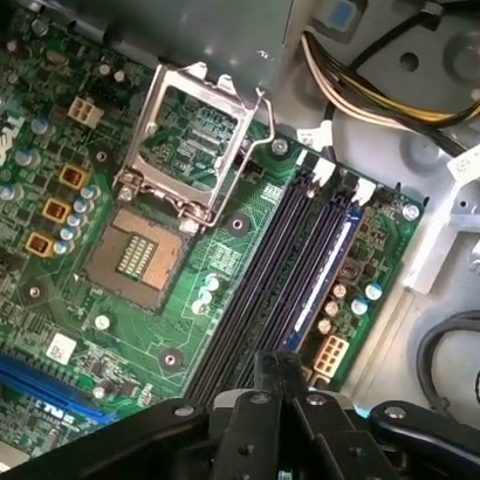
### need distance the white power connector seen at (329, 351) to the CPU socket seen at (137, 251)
~10.4 cm

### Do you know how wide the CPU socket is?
~4.0 cm

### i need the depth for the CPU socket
~22.6 cm

